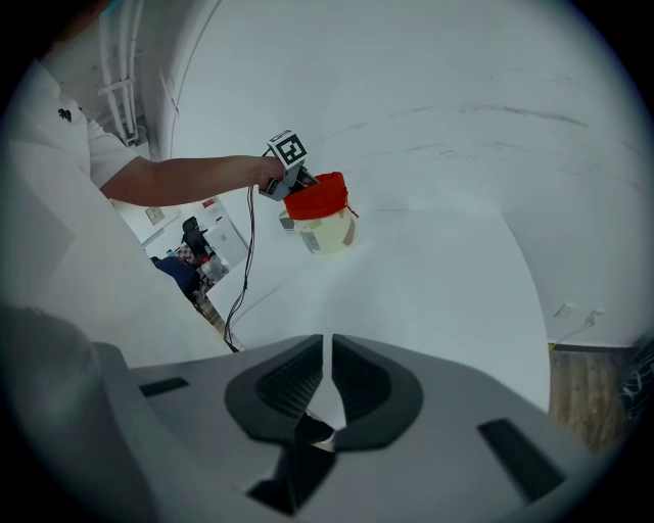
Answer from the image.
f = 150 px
Of pixel 247,235 and pixel 307,210, the more distant from the viewpoint is pixel 247,235.
The distance of pixel 425,246 from pixel 307,210 is about 30.9 cm.
The depth of pixel 425,246 is 33.7 cm.
Measured point to point, pixel 247,235 and pixel 310,293 are 139.0 cm apart.
Of pixel 206,232 and pixel 262,159, nearest the camera position is pixel 262,159.
The straight-line distance between pixel 453,167 and pixel 206,232 is 194.0 cm.
Along the camera's viewing axis, pixel 310,293 is 35.5 cm out.
